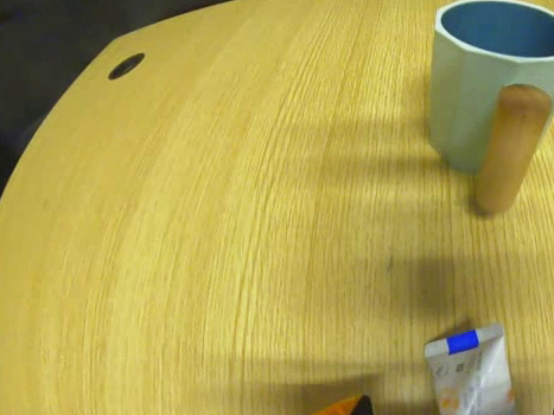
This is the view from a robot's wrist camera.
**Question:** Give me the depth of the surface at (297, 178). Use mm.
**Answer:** It's 265 mm away.

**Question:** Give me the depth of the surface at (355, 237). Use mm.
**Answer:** It's 225 mm away.

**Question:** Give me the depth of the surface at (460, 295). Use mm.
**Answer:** It's 182 mm away.

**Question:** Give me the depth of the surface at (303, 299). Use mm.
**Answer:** It's 216 mm away.

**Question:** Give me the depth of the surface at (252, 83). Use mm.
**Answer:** It's 350 mm away.

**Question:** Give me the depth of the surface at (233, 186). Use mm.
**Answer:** It's 282 mm away.

